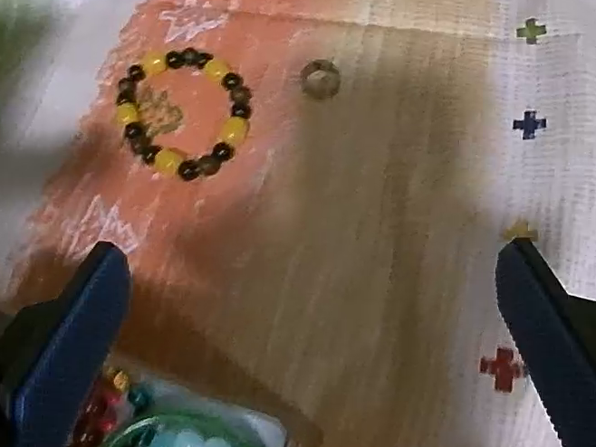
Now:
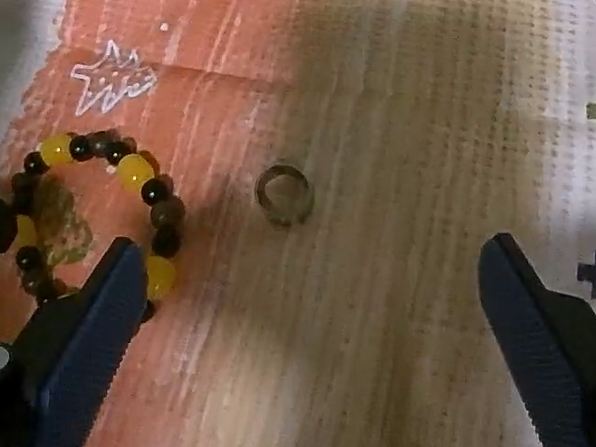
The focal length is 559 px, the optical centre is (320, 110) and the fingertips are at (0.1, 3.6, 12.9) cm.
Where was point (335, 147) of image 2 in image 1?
[352, 55]
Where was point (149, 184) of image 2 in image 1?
[227, 76]
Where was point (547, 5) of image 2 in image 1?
out of view
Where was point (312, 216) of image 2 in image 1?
[338, 93]
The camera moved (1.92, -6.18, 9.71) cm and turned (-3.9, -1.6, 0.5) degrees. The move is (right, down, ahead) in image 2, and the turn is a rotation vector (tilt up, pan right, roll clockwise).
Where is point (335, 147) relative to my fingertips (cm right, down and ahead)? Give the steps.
Match in image 1: (352, 55)
Lens distortion: small
Without the rotation = (352, 55) rotated by (3.9, 1.6, -0.5) degrees = (367, 16)
Parallax in y = 16 - 147 = -131 px
Pixels from centre = 16 - 110 = -94 px
Depth = (focal length × move down - pixels from centre × move ahead) / parallax = (559 × (-6.18) - (-94) × 9.71) / (-131) = (-3454.62 - (-912.74)) / (-131) = -2541.88 / (-131) = 19.4 cm
Right of the camera = (x - centre x) × depth / focal length = (335 - 320) × 19.4 / 559 = 0.5 cm
Down from the camera = (y - centre y) × depth / focal length = (147 - 110) × 19.4 / 559 = 1.3 cm
From the fingertips = (right, down, depth) - fingertips = (0.5, 1.3, 19.4) - (0.1, 3.6, 12.9) = (0.4, -2.3, 6.5) cm
Would the fingertips close on that exact spot? no
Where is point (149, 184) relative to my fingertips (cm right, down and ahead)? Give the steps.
Match in image 1: (227, 76)
Lens distortion: small
Without the rotation = (227, 76) rotated by (3.9, 1.6, -0.5) degrees = (242, 39)
Parallax in y = 39 - 184 = -145 px
Pixels from centre = 39 - 110 = -71 px
Depth = (focal length × move down - pixels from centre × move ahead) / parallax = (559 × (-6.18) - (-71) × 9.71) / (-145) = (-3454.62 - (-689.41)) / (-145) = -2765.21 / (-145) = 19.1 cm
Right of the camera ≈ -6.1 cm
Down from the camera ≈ 2.6 cm
From the fingertips = (right, down, depth) - fingertips = (-6.1, 2.6, 19.1) - (0.1, 3.6, 12.9) = (-6.2, -1.0, 6.2) cm
Would the fingertips close on that exact spot? no
